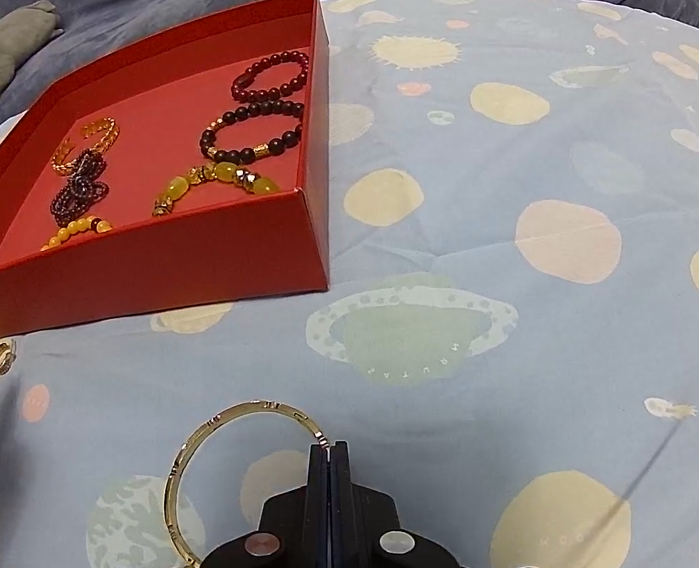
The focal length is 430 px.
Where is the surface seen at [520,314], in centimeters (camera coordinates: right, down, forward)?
(6.0, 0.9, 14.4)

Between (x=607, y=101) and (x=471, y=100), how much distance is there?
0.093 metres

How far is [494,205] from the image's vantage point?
0.175 m

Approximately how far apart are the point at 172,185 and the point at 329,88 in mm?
115

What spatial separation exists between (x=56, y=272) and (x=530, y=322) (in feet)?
0.584

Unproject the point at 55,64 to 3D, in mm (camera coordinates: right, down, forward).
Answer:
(-659, -547, 732)

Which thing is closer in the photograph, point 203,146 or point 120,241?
point 120,241

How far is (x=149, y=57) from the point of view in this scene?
0.952 ft

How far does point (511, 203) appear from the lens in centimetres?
17.5

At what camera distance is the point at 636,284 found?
144 mm

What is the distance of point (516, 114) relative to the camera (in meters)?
0.215

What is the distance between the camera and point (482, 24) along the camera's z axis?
302mm

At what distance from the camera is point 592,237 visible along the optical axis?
0.160 m

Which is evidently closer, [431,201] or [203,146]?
[431,201]

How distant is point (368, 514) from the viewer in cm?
8.4

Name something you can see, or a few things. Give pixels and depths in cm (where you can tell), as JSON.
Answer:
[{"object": "red tray", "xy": [120, 296], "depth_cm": 15.7}, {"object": "thin gold bangle", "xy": [217, 435]}, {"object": "light blue planet-print cloth", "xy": [571, 234], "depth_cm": 16.2}, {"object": "small gold hoop earring", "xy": [2, 360]}]

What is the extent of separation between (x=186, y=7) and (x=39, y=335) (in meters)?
0.821

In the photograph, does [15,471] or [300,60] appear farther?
[300,60]
